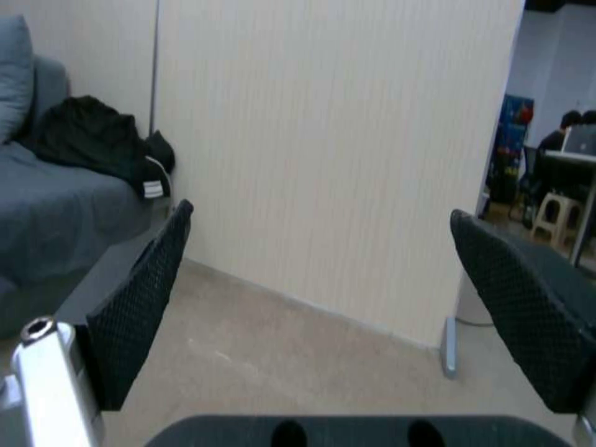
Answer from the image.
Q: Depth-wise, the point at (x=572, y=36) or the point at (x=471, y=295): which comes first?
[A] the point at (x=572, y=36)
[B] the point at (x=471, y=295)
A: [B] the point at (x=471, y=295)
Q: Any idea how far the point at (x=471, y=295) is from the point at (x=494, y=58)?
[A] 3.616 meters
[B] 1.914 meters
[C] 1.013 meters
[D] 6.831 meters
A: [C] 1.013 meters
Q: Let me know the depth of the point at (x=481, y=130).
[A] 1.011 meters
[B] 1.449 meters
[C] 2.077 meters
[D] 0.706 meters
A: [A] 1.011 meters
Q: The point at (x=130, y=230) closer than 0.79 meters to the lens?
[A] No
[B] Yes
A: [A] No
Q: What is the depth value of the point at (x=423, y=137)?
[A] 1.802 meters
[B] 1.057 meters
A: [B] 1.057 meters
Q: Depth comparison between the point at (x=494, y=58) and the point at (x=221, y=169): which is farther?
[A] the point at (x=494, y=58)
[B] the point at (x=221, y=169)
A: [B] the point at (x=221, y=169)
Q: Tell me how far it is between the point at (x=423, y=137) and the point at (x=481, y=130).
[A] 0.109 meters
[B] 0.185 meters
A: [B] 0.185 meters
